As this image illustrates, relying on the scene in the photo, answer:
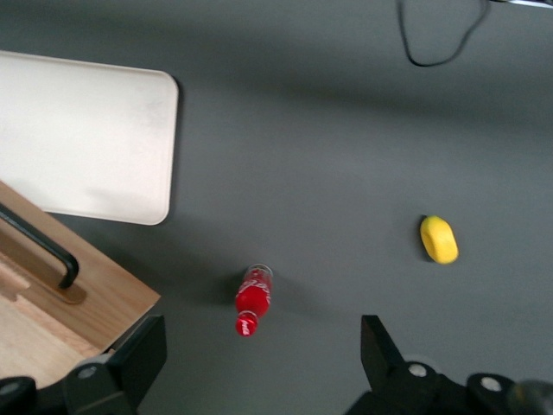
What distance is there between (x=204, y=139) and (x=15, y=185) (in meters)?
0.36

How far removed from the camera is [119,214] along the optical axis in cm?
61.1

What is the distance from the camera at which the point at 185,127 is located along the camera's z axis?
587 mm

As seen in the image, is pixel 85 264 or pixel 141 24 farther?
pixel 141 24

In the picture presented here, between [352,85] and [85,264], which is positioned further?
[352,85]

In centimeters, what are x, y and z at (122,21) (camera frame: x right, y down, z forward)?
(-27.0, -31.8, 56.1)

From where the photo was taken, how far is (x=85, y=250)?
42.7 centimetres

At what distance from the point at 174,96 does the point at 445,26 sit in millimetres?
475

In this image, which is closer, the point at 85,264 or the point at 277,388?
the point at 85,264

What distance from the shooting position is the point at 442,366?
64.4 cm

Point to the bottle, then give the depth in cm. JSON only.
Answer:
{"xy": [252, 299], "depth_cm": 48.8}

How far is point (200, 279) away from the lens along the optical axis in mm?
628

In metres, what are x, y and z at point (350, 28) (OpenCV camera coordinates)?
(0.118, -0.304, 0.558)

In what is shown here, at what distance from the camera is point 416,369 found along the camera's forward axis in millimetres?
95

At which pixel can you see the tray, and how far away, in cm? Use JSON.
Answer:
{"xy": [86, 130], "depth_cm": 59.0}

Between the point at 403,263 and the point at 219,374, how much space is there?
42.0cm

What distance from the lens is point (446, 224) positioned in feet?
1.85

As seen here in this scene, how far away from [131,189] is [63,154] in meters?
0.14

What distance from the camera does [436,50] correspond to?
0.56 metres
